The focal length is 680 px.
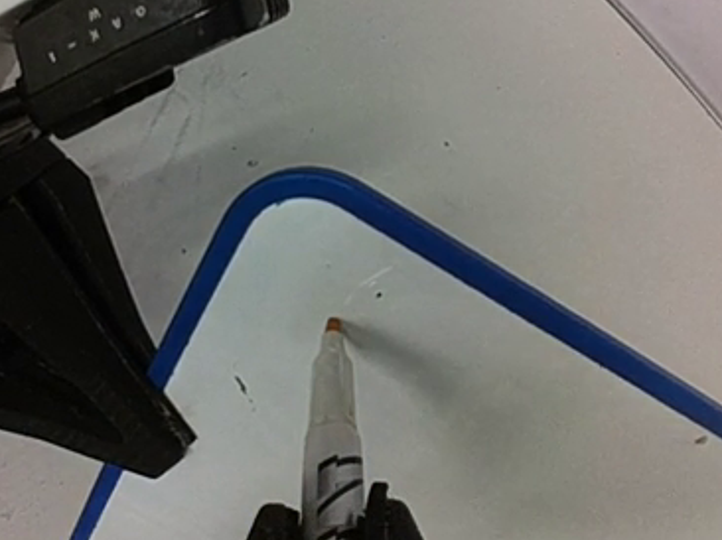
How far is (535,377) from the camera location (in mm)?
136

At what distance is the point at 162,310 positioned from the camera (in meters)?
0.315

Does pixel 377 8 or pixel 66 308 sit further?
pixel 377 8

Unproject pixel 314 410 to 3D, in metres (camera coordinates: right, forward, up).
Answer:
(-0.008, 0.116, -0.024)

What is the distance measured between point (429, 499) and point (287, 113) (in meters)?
0.276

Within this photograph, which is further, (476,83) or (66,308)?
(476,83)

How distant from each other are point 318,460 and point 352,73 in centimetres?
34.5

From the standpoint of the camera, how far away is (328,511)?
0.092 meters

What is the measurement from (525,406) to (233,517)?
8.7 centimetres

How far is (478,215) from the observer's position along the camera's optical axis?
0.396 meters

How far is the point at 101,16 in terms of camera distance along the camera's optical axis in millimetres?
108

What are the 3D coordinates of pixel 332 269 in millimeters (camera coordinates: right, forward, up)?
(-6, 135, 0)

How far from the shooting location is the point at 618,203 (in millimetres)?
437

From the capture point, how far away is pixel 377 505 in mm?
93

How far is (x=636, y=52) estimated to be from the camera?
520 mm

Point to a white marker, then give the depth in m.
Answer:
[340,450], 0.105 m

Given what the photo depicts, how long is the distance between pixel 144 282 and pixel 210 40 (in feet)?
0.745
